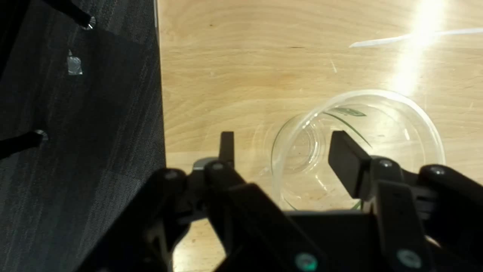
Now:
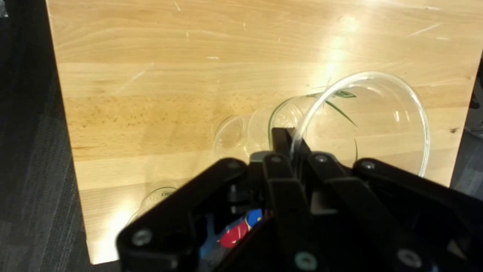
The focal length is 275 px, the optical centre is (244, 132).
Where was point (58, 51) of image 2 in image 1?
[170, 136]
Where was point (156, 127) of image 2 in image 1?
hidden
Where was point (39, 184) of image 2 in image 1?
[94, 242]
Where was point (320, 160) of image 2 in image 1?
on the gripper
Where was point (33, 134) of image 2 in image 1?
[93, 189]
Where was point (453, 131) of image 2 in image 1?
out of view
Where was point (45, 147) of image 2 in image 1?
[104, 204]
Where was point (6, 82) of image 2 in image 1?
[74, 137]
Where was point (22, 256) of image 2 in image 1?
out of view
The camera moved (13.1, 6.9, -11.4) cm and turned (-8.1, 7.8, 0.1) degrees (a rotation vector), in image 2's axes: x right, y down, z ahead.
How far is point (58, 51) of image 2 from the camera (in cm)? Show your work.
Match in image 1: (170, 136)
Lens distortion: small
Without the rotation = (170, 136) rotated by (8.1, -7.8, -0.1) degrees = (127, 96)
Disparity in x = 127 - 58 = 69 px
Pixels from centre = 127 - 244 = -117 px
Depth = (focal length * move right - pixels from centre * move ahead) / disparity = (275 * 13.1 - (-117) * (-11.4)) / 69 = (3602.5 - 1333.8) / 69 = 2268.7 / 69 = 32.9 cm
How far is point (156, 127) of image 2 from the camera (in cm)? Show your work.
Match in image 1: hidden, so can't triangulate
Estimated depth: about 38.9 cm
